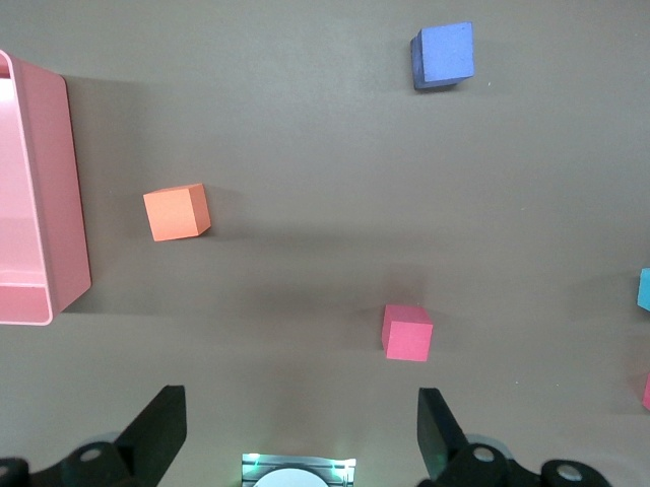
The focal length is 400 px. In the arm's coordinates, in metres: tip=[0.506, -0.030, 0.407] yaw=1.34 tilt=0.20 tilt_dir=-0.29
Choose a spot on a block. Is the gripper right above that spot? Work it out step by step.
Block: at (177, 210)
Spot straight below the gripper: (323, 208)
Gap right in the picture ≈ -0.184 m
Gap up in the picture ≈ 0.014 m
Picture right, in the arm's axes = (cos(yaw), sin(yaw)) = (cos(1.34), sin(1.34)) = (0.229, 0.973)
Picture up, in the arm's axes = (-sin(yaw), cos(yaw)) = (-0.973, 0.229)
Move = gap right × picture right + gap up × picture up = -0.184 × (0.229, 0.973) + 0.014 × (-0.973, 0.229) = (-0.056, -0.176) m
New position = tip + move = (0.506, -0.030) + (-0.056, -0.176) = (0.450, -0.206) m
Distance to move = √((-0.056)² + (-0.176)²) = 0.185 m
Lined up (within 0.02 m)? 0.185 ≥ 0.02, so no
